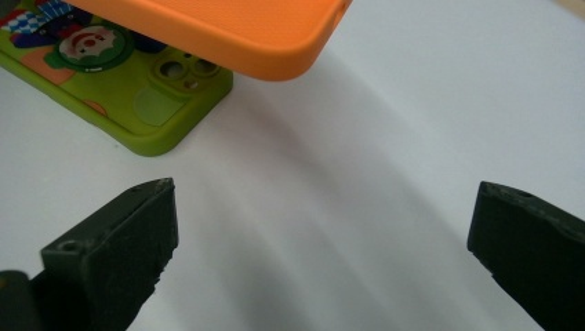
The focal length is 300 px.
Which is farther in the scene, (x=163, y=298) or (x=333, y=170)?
(x=333, y=170)

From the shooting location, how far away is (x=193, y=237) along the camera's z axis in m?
0.135

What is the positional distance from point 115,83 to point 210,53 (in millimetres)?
101

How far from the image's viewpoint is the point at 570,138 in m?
0.187

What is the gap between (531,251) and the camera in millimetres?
69

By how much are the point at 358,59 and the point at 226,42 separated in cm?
14.2

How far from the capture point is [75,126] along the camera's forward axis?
15.6cm

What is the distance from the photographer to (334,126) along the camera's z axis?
0.173 meters

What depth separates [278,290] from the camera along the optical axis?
5.04 inches

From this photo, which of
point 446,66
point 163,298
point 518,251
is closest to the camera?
point 518,251

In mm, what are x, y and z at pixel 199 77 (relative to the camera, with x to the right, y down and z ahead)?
(-51, -48, 164)

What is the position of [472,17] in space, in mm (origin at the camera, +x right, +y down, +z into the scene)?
(147, -120, 242)

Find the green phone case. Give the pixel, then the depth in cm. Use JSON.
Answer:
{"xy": [130, 88], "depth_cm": 15.7}

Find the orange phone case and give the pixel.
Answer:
[228, 32]

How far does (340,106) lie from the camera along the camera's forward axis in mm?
180

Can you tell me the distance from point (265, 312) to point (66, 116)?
5.66 inches

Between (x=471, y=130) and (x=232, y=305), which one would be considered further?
(x=471, y=130)

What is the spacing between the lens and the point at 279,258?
13.4 centimetres

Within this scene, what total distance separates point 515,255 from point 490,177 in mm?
110
